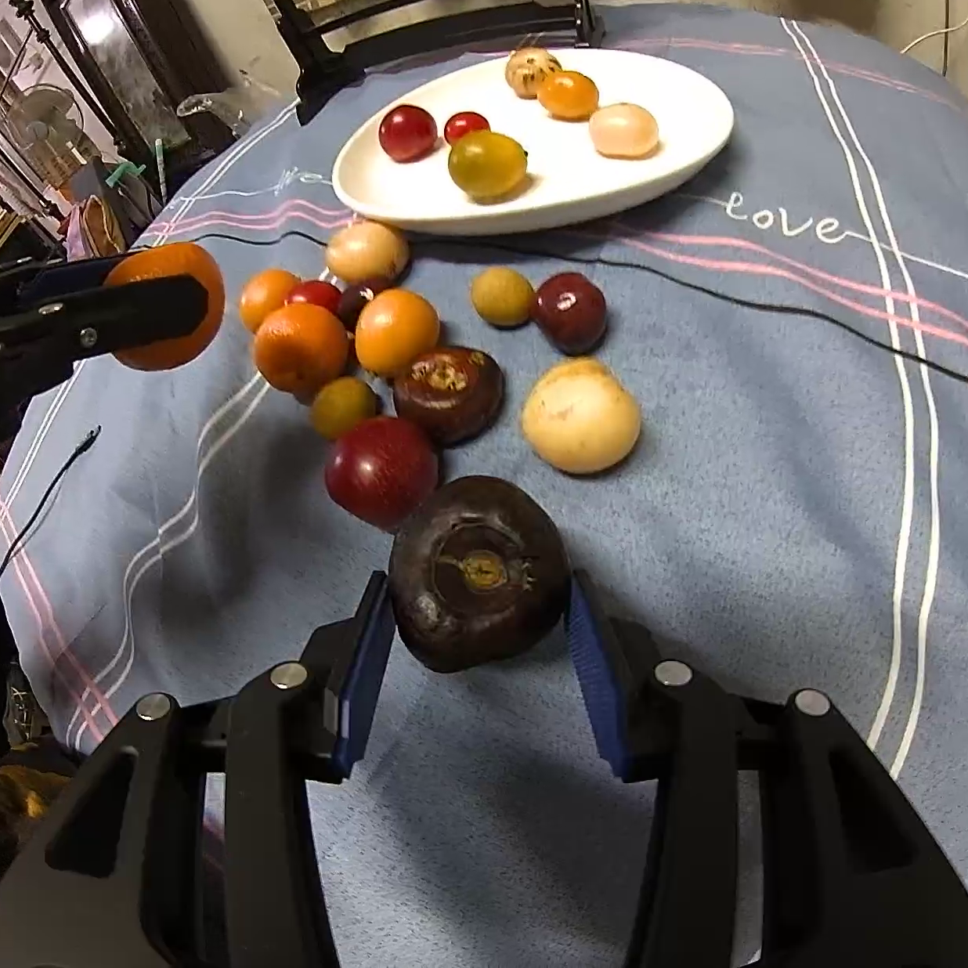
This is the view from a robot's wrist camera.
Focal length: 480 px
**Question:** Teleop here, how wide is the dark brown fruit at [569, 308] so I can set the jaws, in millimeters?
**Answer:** Approximately 32 mm.

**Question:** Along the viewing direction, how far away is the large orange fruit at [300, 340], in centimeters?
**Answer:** Close to 19.3 cm.

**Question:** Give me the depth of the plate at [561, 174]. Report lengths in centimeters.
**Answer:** Looks like 23.7 cm.

